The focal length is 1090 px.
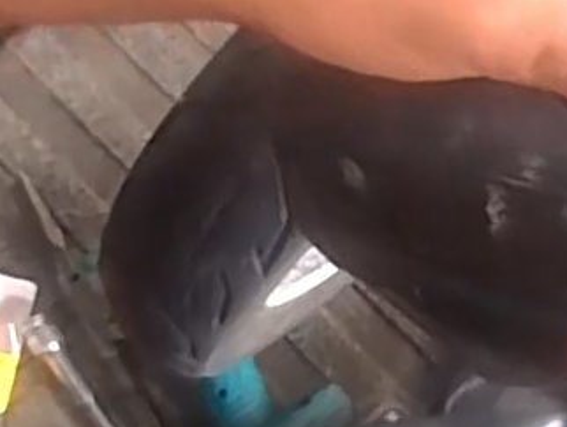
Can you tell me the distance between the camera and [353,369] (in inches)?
29.21

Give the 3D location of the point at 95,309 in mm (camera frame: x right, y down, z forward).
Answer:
(-120, 61, 692)

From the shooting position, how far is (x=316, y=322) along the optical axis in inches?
29.31

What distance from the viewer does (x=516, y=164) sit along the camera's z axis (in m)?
0.260

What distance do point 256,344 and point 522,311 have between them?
1.141 feet

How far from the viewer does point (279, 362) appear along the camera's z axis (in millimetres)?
745

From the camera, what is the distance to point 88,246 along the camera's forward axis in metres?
0.752

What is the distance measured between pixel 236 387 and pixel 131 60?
249 mm

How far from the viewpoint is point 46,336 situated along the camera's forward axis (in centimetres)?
72.5

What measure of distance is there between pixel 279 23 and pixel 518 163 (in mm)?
66

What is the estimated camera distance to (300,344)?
0.744 m

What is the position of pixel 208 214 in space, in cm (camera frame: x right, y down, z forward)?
(-2.9, 0.0, 42.9)

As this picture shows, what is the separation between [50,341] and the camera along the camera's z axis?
0.724 meters

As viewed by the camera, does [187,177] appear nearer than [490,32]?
No

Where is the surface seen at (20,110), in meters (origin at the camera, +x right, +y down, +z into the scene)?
(-0.188, -0.074, 0.772)

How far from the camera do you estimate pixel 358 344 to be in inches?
29.31

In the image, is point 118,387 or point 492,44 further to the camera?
point 118,387

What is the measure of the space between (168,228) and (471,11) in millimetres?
241

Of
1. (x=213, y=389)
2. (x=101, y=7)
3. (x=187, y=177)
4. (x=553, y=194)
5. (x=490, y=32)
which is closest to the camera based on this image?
(x=490, y=32)

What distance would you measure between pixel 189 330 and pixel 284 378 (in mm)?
281

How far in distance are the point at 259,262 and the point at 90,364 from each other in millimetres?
325

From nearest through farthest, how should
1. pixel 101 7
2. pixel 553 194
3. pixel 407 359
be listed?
pixel 553 194 < pixel 101 7 < pixel 407 359

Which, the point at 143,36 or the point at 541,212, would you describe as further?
the point at 143,36
